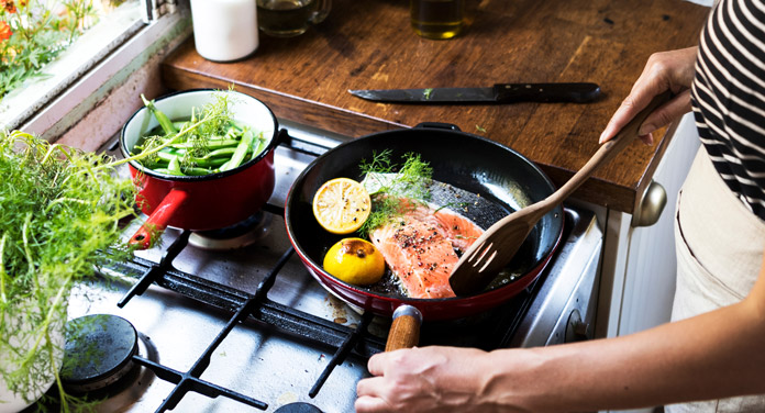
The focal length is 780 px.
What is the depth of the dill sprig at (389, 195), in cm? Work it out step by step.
Edges: (375, 153), (375, 229)
True size ≈ 10.3 cm
Size in pixels = 229 − 153 = 76 px
Distance = focal length × true size / size in pixels = 780 × 10.3 / 76 = 105.7 cm
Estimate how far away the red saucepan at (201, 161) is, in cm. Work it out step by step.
Edges: (200, 89), (200, 232)
True size ≈ 18.1 cm
Size in pixels = 232 − 89 = 143 px
Distance = focal length × true size / size in pixels = 780 × 18.1 / 143 = 98.7 cm
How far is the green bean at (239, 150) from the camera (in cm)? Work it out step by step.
Edges: (250, 130), (223, 171)
True size ≈ 6.5 cm
Size in pixels = √((250 − 223)² + (171 − 130)²) = 49 px
Distance = focal length × true size / size in pixels = 780 × 6.5 / 49 = 103.5 cm
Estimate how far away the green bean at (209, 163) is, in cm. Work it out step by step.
Edges: (193, 160), (229, 159)
True size ≈ 4.8 cm
Size in pixels = √((229 − 193)² + (160 − 159)²) = 36 px
Distance = focal length × true size / size in pixels = 780 × 4.8 / 36 = 104.0 cm
